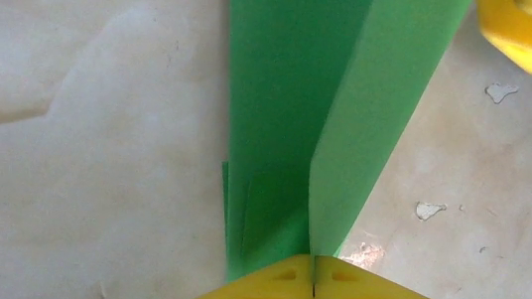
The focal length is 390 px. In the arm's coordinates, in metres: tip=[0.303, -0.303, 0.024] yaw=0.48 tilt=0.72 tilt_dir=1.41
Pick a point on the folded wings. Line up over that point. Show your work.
Folded wings: pixel (318, 42)
Going straight down, the gripper lands at: (296, 268)
Offset right in the image ≈ 0.001 m
Offset up in the image ≈ 0.059 m
Image right, in the arm's axes = (cos(yaw), sin(yaw)) = (cos(0.48), sin(0.48)) = (0.887, 0.462)
Image up, in the arm's axes = (-sin(yaw), cos(yaw)) = (-0.462, 0.887)
Move = offset right * image right + offset up * image up = 0.001 * (0.887, 0.462) + 0.059 * (-0.462, 0.887) = (-0.026, 0.053) m
New position = tip + move = (0.303, -0.303) + (-0.026, 0.053) = (0.277, -0.250) m
Length of the move = sqrt((-0.026)^2 + 0.053^2) = 0.059 m
Lined up to begin with (within 0.02 m)? 0.059 >= 0.02, so no
